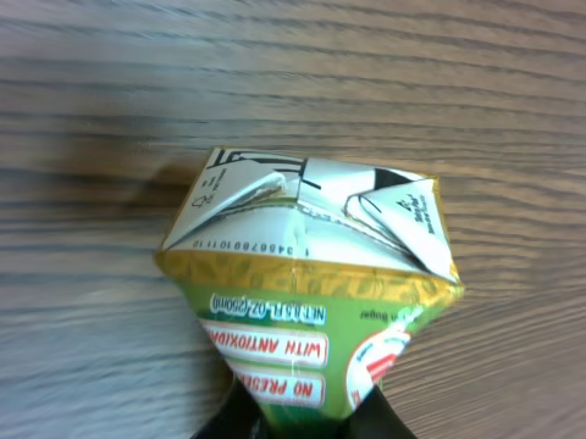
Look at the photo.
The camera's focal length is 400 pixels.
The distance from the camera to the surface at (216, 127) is 13.5 centimeters.
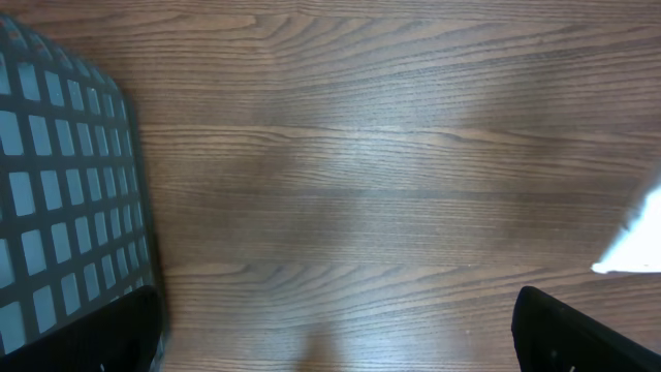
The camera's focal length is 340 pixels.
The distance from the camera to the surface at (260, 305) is 40.5 centimeters.
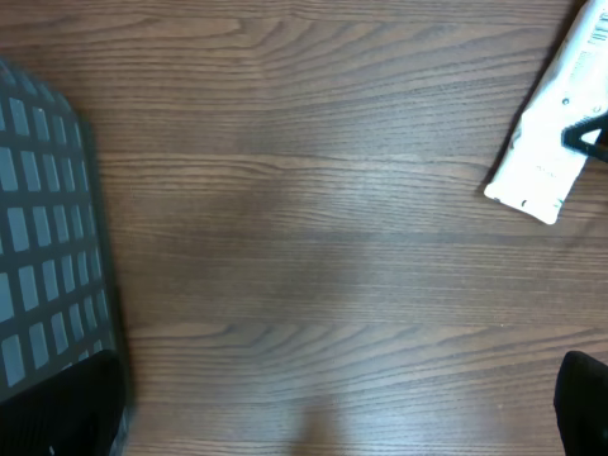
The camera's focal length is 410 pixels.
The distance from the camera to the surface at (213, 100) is 38.9 centimeters.
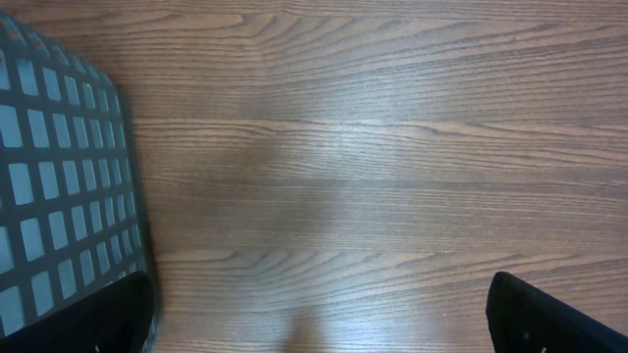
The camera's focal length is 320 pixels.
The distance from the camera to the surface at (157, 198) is 39.4 centimeters.
